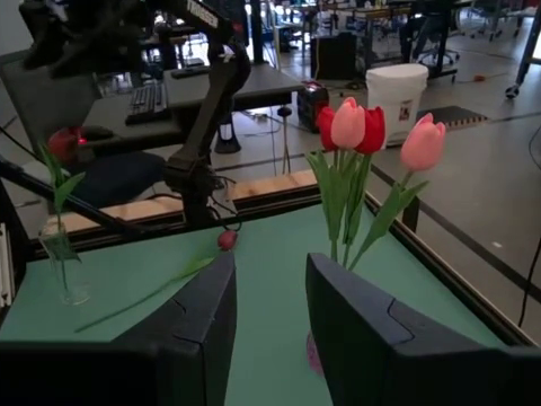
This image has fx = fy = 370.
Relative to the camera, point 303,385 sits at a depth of 0.48 metres.
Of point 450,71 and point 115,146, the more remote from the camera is point 450,71.
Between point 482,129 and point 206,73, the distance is 2.70 metres.
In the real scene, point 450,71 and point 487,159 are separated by 2.15 metres, point to point.
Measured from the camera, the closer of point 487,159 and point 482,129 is point 487,159.
